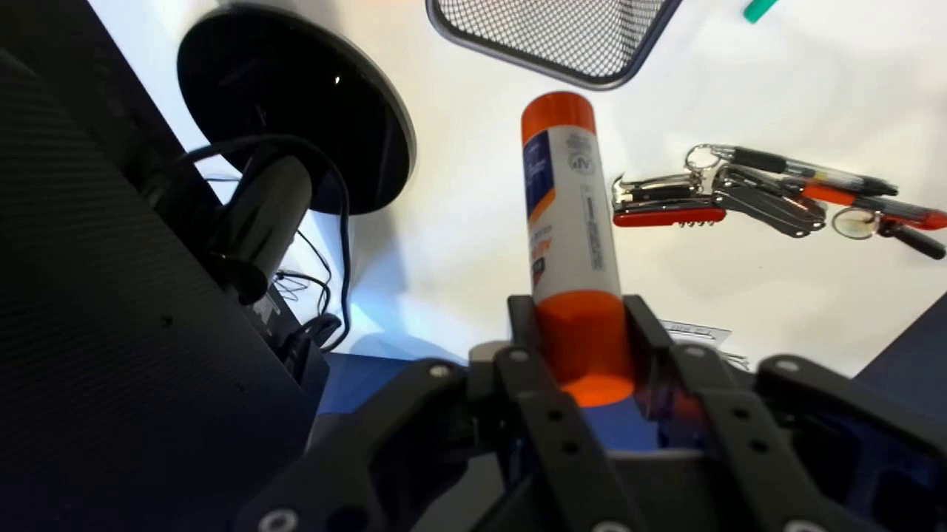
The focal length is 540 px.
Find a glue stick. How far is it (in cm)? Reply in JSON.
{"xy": [573, 207], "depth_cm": 16.8}
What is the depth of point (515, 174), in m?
0.463
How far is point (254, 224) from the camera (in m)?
0.373
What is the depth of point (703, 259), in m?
0.510
